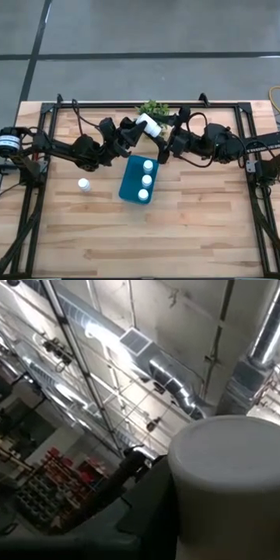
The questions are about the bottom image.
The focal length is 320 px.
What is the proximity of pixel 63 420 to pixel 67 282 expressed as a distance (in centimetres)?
244.8

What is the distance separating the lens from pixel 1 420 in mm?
5430

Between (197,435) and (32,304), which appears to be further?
(32,304)

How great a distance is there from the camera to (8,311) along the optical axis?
5676mm

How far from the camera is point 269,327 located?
2.197 metres

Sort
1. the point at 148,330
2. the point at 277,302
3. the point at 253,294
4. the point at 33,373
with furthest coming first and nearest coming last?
the point at 33,373 > the point at 148,330 > the point at 253,294 > the point at 277,302

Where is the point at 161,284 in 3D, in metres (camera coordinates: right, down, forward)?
(0.223, -1.350, 3.179)

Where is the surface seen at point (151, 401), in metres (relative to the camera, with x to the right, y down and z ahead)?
(0.210, -0.301, 5.169)

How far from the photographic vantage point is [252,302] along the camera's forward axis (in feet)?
8.312

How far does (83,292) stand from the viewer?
14.016 ft

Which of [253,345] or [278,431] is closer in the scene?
[278,431]

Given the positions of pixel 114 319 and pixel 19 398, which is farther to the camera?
pixel 19 398

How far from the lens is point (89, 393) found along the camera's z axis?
6041 millimetres

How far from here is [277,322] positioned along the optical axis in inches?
83.85

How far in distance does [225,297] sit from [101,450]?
13.106ft

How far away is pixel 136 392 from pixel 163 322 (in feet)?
5.958

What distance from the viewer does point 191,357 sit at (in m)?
3.746

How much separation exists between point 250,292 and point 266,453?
9.048 feet

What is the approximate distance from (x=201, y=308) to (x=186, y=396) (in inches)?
45.96

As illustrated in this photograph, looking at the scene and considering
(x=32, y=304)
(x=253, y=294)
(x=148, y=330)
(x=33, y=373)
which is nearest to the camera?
(x=253, y=294)

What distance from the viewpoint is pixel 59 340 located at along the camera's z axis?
5345mm

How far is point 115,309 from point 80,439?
8.675 feet

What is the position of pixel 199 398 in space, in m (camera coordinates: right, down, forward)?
(0.766, -0.279, 4.043)
